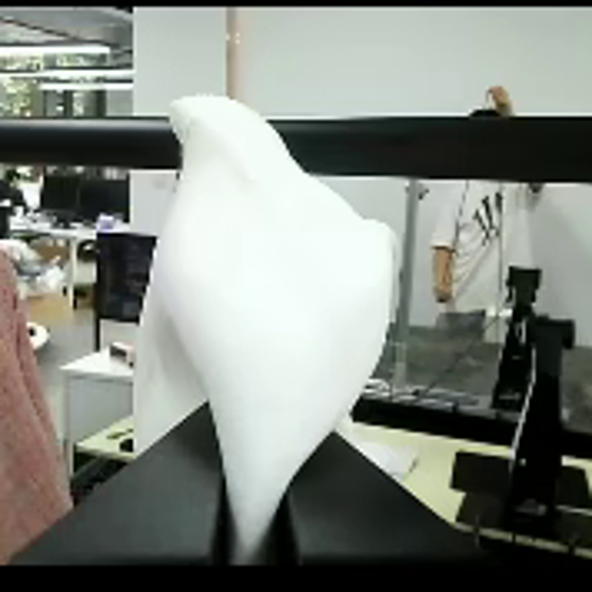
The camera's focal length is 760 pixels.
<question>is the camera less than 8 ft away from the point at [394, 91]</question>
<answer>no</answer>
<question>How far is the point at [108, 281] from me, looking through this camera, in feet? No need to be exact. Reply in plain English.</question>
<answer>The point at [108, 281] sits about 9 ft away.</answer>
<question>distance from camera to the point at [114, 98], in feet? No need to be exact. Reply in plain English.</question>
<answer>The depth is 16 ft.</answer>
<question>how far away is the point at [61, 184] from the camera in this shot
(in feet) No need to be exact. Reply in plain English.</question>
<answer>Close to 16 ft.</answer>
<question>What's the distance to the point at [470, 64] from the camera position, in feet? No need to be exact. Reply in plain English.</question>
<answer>It's about 11 ft away.</answer>
